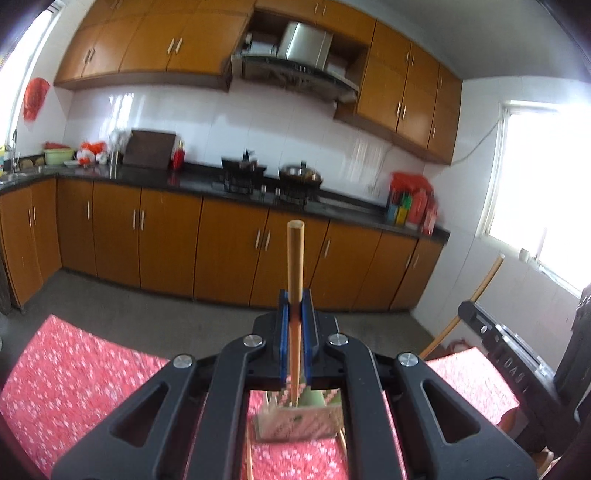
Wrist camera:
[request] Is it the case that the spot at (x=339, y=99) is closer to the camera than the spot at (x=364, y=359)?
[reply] No
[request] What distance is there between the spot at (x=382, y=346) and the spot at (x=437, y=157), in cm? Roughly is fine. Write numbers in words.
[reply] One hundred sixty-seven centimetres
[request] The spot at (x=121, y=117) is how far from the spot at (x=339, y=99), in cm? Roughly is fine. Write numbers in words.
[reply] One hundred eighty centimetres
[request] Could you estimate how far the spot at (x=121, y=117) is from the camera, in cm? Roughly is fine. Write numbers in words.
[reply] One hundred twenty-six centimetres
